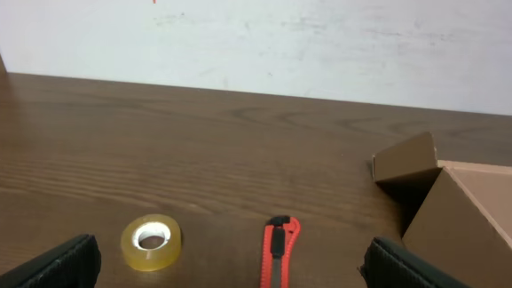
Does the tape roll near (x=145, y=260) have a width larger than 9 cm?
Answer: no
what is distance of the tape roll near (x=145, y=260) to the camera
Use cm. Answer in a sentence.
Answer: Its depth is about 26 cm.
